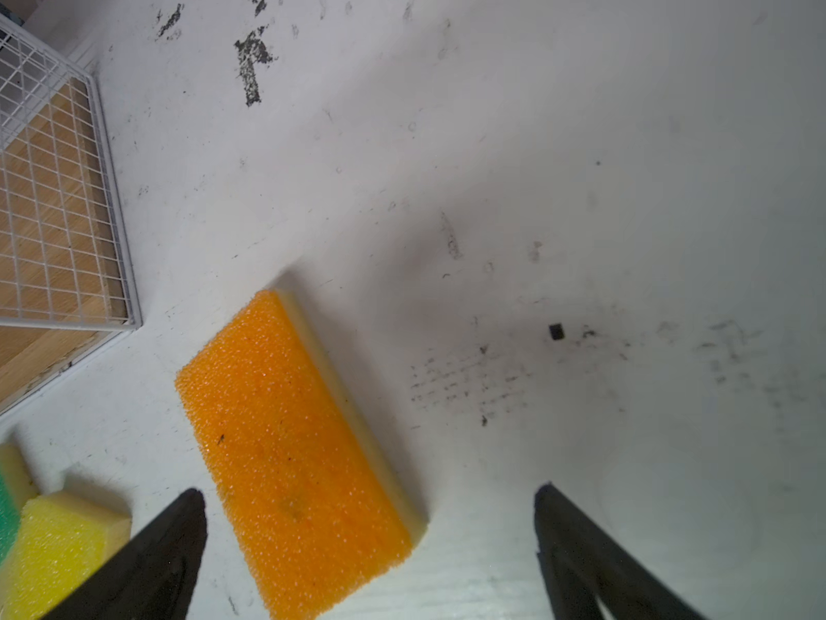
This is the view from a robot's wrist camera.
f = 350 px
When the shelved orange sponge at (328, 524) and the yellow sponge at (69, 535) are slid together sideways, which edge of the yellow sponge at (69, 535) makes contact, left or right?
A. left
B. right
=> B
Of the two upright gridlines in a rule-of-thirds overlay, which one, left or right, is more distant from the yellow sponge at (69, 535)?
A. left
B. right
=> B
